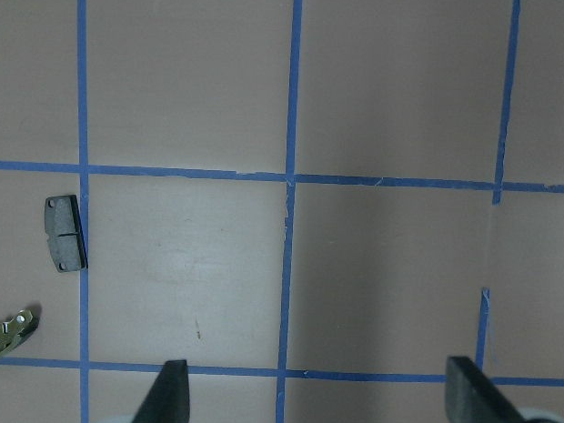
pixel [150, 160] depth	19.2 in
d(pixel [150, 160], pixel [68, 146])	3.7 in
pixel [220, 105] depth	18.9 in
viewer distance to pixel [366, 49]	18.7 in
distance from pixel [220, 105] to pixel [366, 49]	6.9 in
